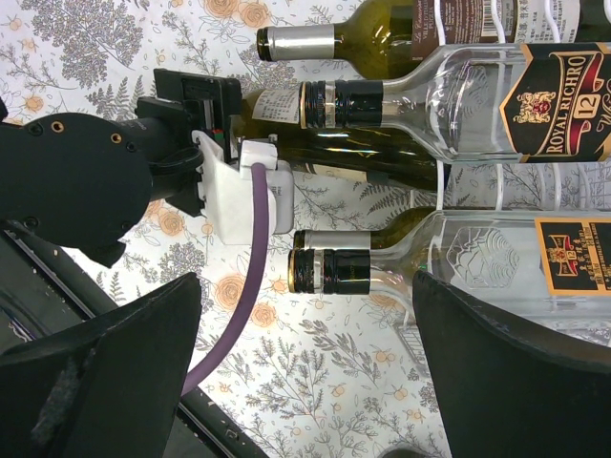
**Estimate depth: the spot at pixel 164,363.
a. 0.111 meters
b. 0.076 meters**
a.

**What is the distance between the camera and the spot at pixel 569,283?
a. 0.200 meters
b. 0.047 meters
c. 0.097 meters**
a.

**Camera distance of the spot at pixel 280,118?
a. 0.084 meters
b. 0.232 meters
c. 0.166 meters
d. 0.118 meters**
b.

